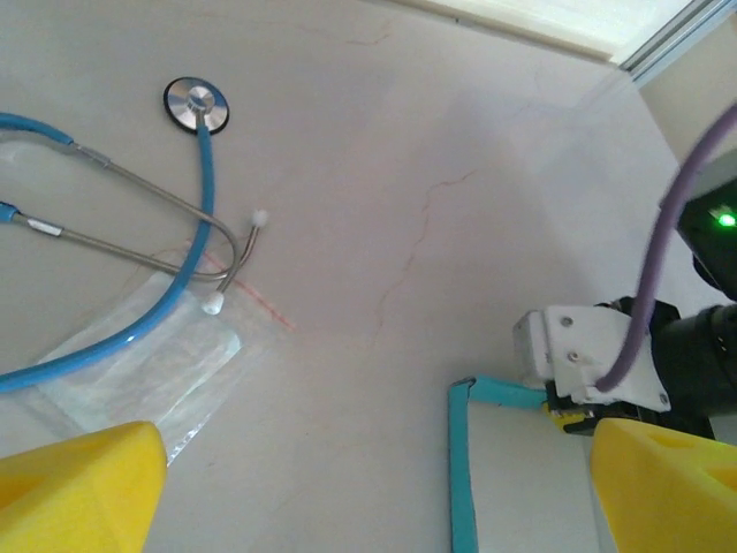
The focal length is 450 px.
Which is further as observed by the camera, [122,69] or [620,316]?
[122,69]

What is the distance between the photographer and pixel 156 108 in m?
0.320

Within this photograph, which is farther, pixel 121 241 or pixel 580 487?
pixel 580 487

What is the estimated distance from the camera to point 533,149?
1.652ft

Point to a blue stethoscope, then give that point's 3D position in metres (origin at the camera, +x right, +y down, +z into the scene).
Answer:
(194, 106), at (-0.125, -0.121, 0.322)

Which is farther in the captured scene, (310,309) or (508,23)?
(508,23)

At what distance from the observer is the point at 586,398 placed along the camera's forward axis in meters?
0.224

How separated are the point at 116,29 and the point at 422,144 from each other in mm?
262

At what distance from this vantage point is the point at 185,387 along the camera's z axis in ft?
0.830

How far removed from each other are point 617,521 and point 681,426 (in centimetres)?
19.5

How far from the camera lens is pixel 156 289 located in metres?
0.269

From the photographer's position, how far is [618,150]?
1.933ft

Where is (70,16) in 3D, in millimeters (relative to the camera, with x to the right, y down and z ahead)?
(-214, -186, 322)

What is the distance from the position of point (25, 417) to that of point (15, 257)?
8.8 cm

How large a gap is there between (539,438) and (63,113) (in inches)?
15.89

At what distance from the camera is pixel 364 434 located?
28.8 centimetres

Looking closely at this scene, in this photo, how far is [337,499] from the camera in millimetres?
265

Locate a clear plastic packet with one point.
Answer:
(138, 371)

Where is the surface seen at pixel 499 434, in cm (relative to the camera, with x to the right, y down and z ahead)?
(9.5, 11.6, 33.1)
